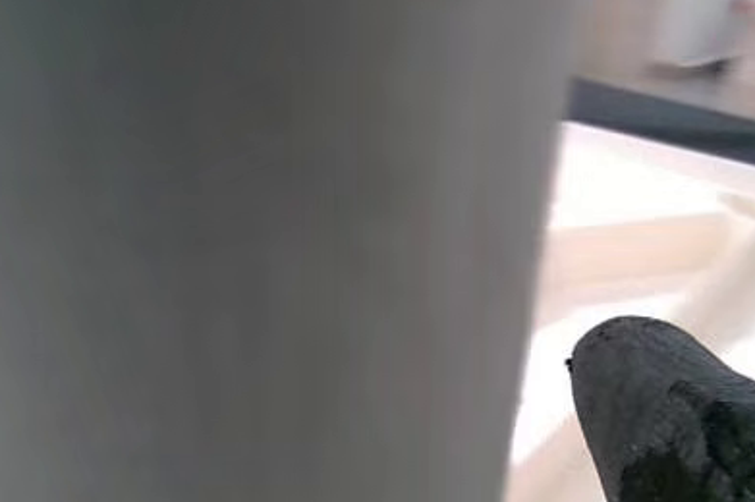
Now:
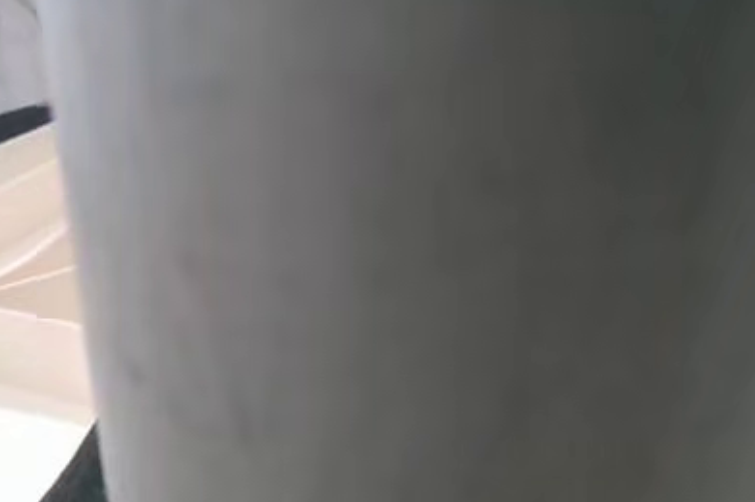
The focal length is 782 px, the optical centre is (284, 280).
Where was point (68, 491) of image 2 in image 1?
on the gripper
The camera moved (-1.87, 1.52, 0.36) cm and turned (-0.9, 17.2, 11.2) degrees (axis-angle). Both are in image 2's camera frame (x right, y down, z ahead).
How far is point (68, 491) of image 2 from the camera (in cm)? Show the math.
In image 1: it moves with the camera, so can't triangulate
Depth by eye ≈ 7.0 cm
